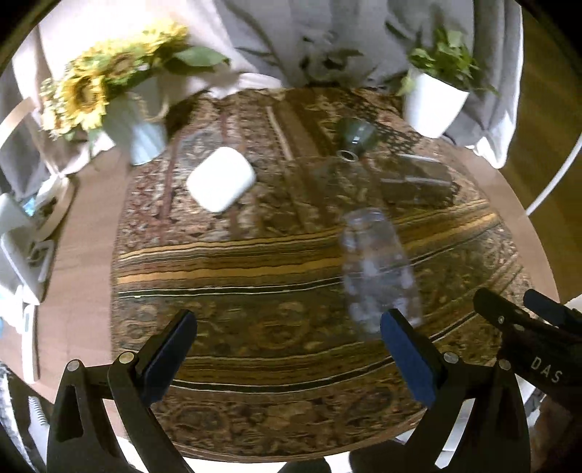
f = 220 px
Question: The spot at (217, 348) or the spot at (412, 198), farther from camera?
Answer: spot at (412, 198)

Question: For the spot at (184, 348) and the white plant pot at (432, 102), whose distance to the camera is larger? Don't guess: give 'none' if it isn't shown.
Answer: white plant pot at (432, 102)

